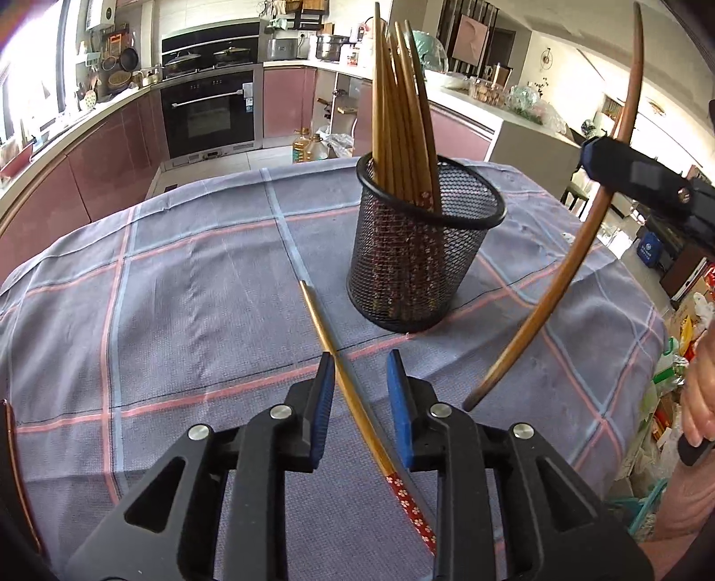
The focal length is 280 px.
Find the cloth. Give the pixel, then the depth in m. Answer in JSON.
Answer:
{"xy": [253, 313], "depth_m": 0.183}

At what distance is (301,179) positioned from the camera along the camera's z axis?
29.6 cm

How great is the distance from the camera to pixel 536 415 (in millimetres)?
152

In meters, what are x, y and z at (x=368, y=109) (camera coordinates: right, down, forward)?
(0.042, -0.843, 1.094)

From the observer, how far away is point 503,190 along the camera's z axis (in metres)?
0.381

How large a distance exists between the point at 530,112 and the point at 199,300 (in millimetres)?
1214

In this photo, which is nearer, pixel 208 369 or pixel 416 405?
pixel 416 405

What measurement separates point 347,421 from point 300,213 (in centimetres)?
19.8

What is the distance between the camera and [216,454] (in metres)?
0.057

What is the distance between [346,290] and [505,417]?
14.9cm

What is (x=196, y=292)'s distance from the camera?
0.185 m

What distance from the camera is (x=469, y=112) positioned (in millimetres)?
603

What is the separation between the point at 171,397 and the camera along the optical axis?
13.1 centimetres

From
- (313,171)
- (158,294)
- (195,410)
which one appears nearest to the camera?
(195,410)

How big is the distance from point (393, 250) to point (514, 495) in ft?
0.418

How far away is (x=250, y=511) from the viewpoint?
3.9cm

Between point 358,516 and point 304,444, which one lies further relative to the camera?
point 358,516

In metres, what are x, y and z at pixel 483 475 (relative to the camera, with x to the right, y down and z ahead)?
(0.029, 0.044, 0.049)
